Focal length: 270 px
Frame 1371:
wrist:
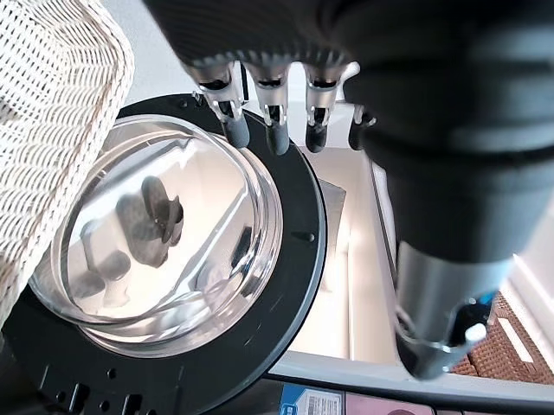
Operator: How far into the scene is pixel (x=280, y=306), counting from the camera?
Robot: Approximately 11.7 in.
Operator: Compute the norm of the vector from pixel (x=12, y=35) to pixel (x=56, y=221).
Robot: Approximately 6.7 in.
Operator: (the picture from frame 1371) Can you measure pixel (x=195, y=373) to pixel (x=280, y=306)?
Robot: Approximately 4.3 in.
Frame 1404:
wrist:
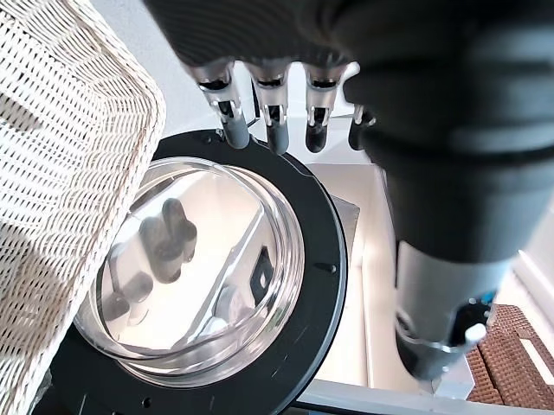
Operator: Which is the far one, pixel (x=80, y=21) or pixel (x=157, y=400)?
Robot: Pixel (x=157, y=400).
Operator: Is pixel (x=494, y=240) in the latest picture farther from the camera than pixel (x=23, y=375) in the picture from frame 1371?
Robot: No.
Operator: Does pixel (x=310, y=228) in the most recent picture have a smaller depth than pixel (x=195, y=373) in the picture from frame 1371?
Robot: No.
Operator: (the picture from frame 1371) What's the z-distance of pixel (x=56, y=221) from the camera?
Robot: Approximately 10.1 in.
